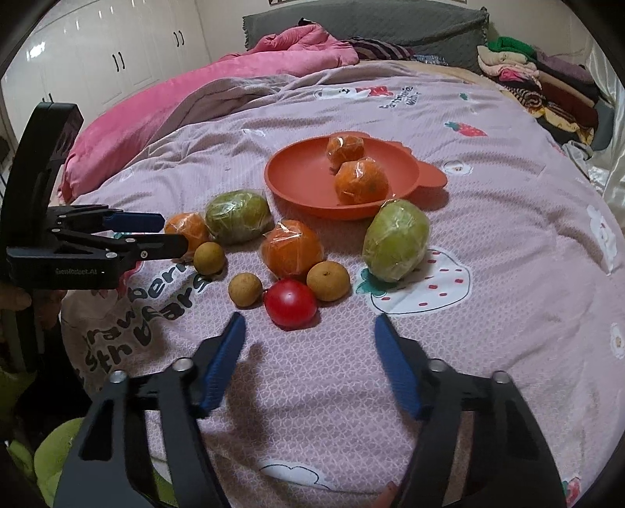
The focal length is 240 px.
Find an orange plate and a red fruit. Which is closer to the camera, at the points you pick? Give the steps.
Orange plate: pixel (298, 173), depth ≈ 23.6 cm
Red fruit: pixel (289, 300), depth ≈ 13.5 cm
Comparison: 13.5 < 23.6
Closer: red fruit
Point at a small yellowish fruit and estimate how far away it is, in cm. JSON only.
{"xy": [209, 258], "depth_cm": 16.7}
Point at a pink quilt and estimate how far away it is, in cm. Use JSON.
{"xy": [141, 113], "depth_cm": 36.0}
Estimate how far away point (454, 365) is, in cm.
9.7
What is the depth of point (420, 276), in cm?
14.3
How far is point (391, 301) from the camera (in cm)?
13.7
